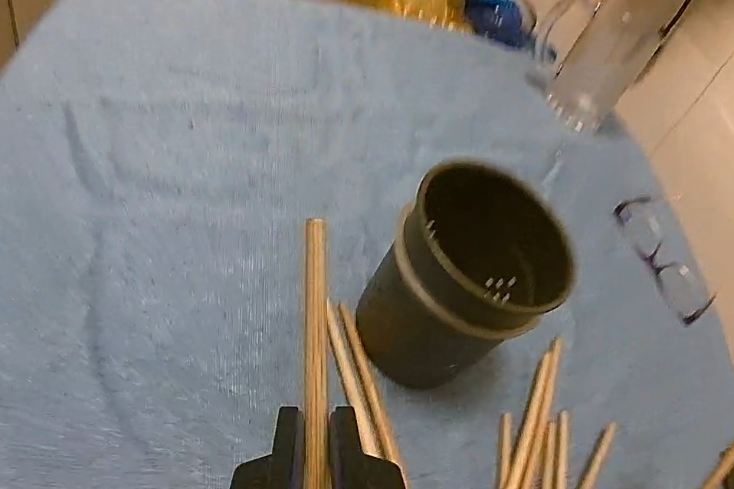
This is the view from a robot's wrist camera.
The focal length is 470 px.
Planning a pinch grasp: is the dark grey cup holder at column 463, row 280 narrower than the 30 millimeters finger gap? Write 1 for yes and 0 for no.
0
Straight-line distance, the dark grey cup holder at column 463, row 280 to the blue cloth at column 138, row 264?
18 centimeters
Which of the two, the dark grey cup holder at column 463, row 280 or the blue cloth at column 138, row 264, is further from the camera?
the blue cloth
